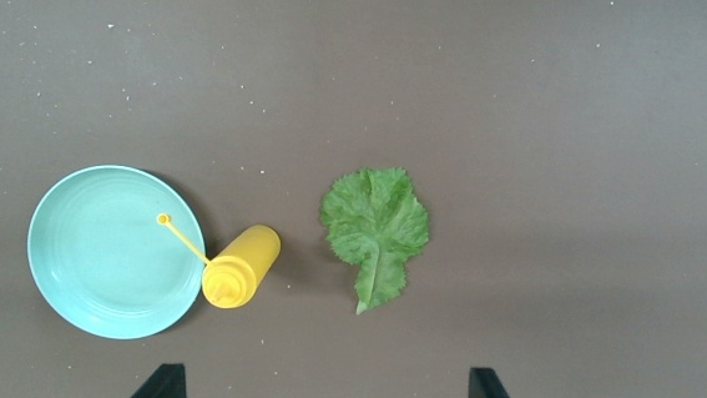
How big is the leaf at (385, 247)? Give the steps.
True span ≈ 14.4 cm
Edges: (355, 172), (402, 288)
Span in pixels = √((402 - 355)² + (288 - 172)²) = 125 px
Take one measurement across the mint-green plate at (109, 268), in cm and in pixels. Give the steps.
True span ≈ 19.6 cm
Edges: (115, 166), (115, 337)
Span in pixels = 337 - 166 = 171 px
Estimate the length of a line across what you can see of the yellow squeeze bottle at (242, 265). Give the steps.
True span ≈ 4.3 cm
Edges: (221, 252), (262, 278)
Span in pixels = √((262 - 221)² + (278 - 252)²) = 49 px
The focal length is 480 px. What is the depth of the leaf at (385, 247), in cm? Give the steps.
Depth = focal length × true span / span in pixels = 480 × 14.4 / 125 = 55.3 cm
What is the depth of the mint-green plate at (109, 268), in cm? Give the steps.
Depth = focal length × true span / span in pixels = 480 × 19.6 / 171 = 55.0 cm
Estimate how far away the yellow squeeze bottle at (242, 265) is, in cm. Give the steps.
Depth = focal length × true span / span in pixels = 480 × 4.3 / 49 = 42.1 cm
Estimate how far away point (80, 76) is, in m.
0.530
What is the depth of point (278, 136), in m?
0.539
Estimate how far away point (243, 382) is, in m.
0.583
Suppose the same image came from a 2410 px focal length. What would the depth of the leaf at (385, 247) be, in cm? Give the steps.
Depth = focal length × true span / span in pixels = 2410 × 14.4 / 125 = 277.6 cm
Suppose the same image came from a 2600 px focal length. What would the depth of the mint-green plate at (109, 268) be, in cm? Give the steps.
Depth = focal length × true span / span in pixels = 2600 × 19.6 / 171 = 298.0 cm
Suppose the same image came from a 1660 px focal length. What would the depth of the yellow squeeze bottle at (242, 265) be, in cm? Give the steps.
Depth = focal length × true span / span in pixels = 1660 × 4.3 / 49 = 145.7 cm
